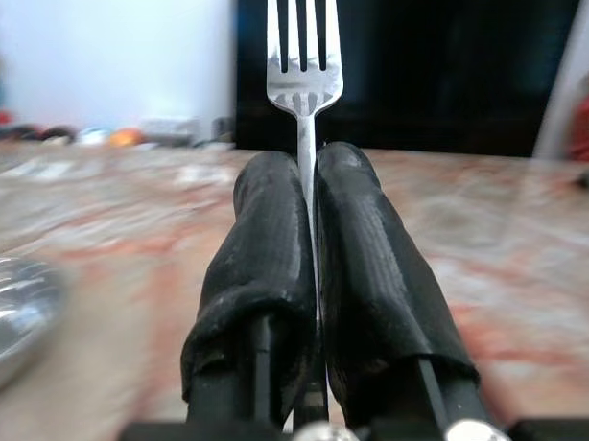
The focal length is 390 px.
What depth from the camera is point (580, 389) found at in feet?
0.935

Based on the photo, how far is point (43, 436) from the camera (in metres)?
0.225

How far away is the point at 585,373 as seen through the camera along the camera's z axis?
0.300m

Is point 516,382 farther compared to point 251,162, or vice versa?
point 516,382

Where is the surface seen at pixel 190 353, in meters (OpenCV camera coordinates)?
(-0.019, 0.024, 0.070)

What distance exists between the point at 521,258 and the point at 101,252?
49.7 centimetres

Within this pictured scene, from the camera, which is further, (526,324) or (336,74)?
(526,324)

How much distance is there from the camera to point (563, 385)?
0.287 metres

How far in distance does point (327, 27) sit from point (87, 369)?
0.908ft

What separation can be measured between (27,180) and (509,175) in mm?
966

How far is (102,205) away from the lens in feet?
1.786

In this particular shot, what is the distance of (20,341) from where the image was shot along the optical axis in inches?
9.21

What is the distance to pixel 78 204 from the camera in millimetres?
542

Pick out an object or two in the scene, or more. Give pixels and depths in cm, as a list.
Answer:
- fork [305, 85]: 11.3 cm

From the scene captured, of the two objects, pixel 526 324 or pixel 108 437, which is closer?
pixel 108 437

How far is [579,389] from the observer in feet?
0.934

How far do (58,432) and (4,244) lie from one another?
0.941 ft

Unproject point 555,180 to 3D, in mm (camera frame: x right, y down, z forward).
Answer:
(601, -92, 883)
